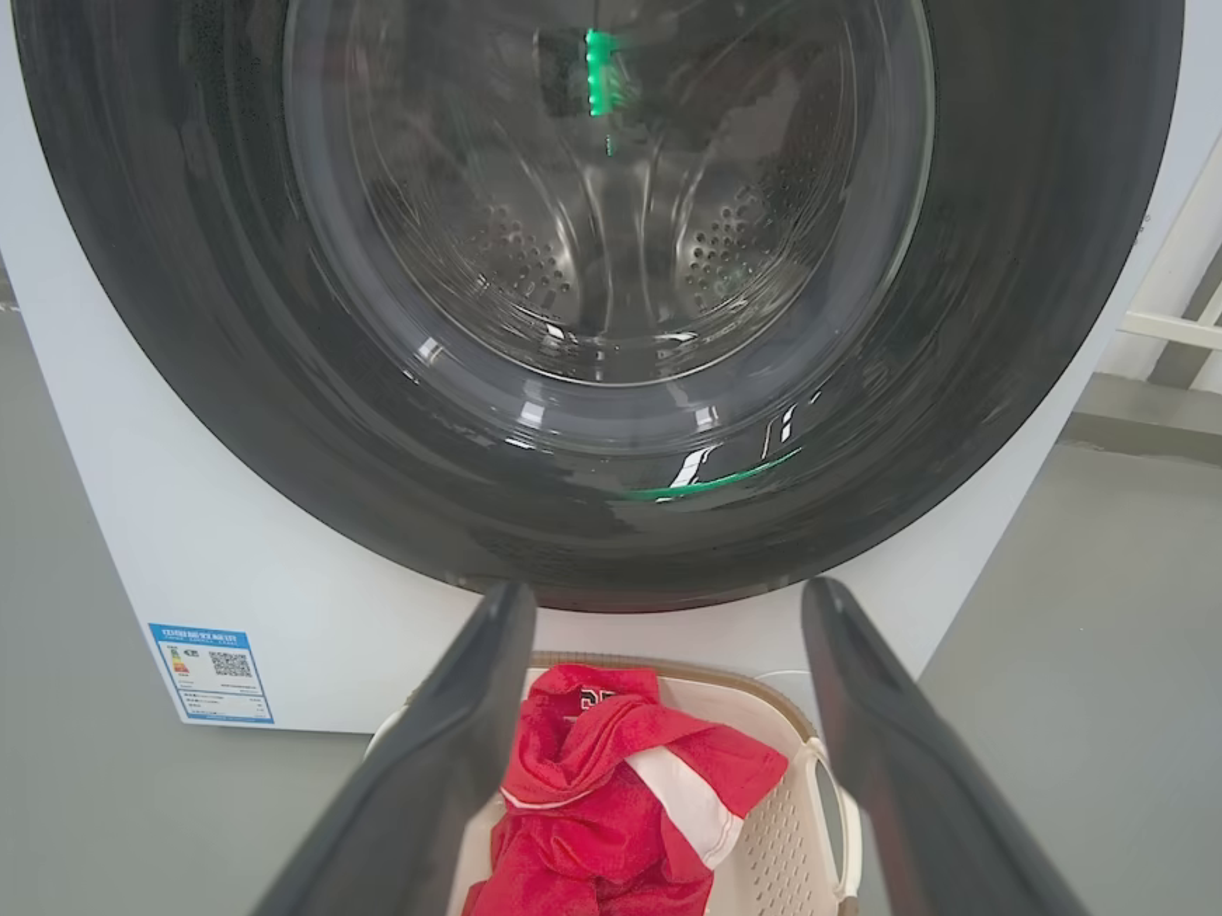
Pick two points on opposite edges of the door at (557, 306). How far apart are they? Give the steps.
Real span ≈ 47.7 cm
Endpoints: (115, 306), (1103, 306)
Span in pixels = 1103 − 115 = 988 px
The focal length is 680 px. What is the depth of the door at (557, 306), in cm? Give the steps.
Depth = focal length × real span ÷ span in pixels = 680 × 47.7 ÷ 988 = 32.8 cm
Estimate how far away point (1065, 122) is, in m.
0.289
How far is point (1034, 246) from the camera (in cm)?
32.1
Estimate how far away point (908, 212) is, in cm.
32.9
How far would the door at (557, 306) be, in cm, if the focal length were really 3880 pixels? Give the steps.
Depth = focal length × real span ÷ span in pixels = 3880 × 47.7 ÷ 988 = 187.3 cm
